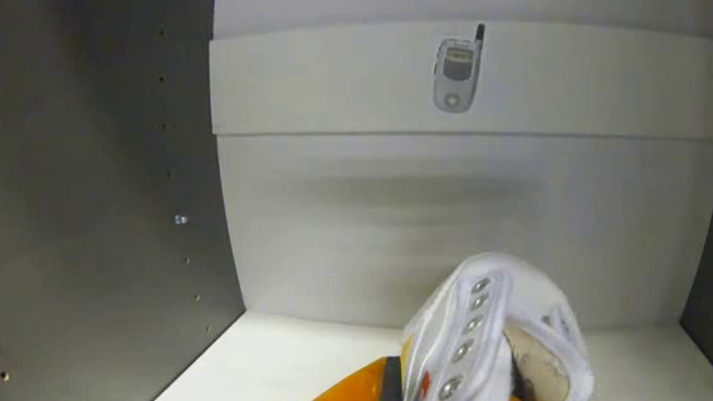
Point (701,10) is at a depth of 16 centimetres.
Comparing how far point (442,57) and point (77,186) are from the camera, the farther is point (442,57).
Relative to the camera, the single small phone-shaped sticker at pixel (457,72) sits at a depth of 22 centimetres.
